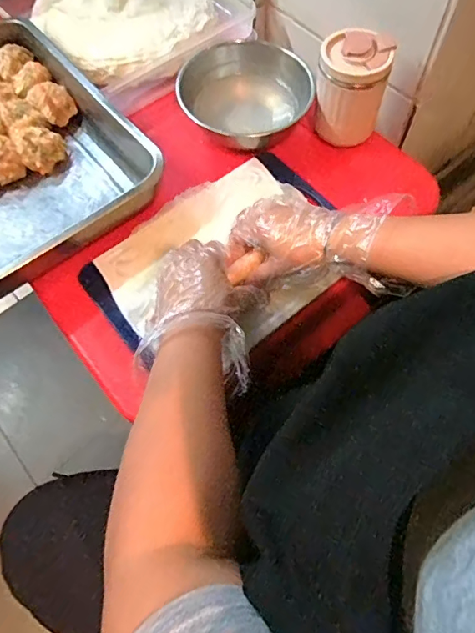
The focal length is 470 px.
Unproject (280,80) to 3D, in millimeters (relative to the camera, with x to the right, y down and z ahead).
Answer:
(61, -330, 626)

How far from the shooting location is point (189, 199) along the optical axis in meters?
0.570

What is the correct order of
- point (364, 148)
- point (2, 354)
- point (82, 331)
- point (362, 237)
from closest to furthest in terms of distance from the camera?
point (362, 237), point (82, 331), point (364, 148), point (2, 354)

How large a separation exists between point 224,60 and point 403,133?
0.270 metres

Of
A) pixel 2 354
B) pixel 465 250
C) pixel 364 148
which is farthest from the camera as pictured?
pixel 2 354

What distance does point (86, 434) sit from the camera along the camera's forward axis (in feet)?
3.497

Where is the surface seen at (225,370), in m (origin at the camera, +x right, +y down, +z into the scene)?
(-0.009, 0.044, 0.406)

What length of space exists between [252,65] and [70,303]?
41.3 cm

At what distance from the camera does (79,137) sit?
63.8 cm

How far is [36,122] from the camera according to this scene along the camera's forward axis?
611mm

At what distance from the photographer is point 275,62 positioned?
0.630 metres

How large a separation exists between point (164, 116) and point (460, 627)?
641mm

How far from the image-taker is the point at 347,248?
16.36 inches

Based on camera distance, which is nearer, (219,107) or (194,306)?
(194,306)

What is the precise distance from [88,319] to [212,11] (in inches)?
21.16

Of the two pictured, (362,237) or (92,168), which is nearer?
(362,237)

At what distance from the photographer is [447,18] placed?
0.510 m

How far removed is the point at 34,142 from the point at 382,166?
445 millimetres

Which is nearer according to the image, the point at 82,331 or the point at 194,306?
the point at 194,306

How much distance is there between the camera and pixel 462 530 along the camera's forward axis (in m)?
0.148

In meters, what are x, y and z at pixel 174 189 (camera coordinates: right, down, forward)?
(-0.086, -0.178, 0.645)

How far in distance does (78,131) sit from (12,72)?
0.130 m

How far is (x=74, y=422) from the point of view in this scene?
1.080 m
